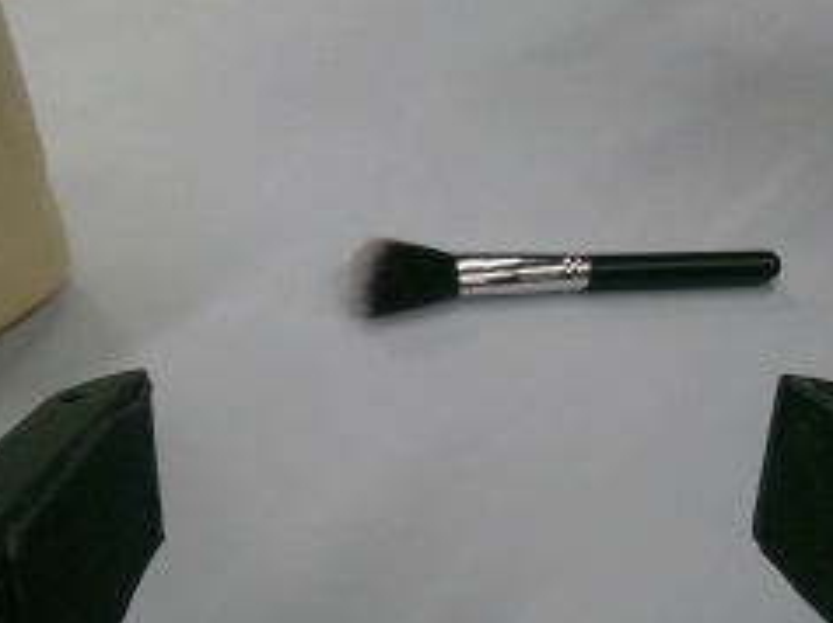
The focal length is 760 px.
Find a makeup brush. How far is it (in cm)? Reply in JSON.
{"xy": [414, 274], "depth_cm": 24.9}
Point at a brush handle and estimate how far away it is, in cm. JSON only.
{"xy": [677, 271], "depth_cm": 26.4}
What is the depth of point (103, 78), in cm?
32.3
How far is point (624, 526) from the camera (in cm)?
21.0
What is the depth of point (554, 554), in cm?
20.4
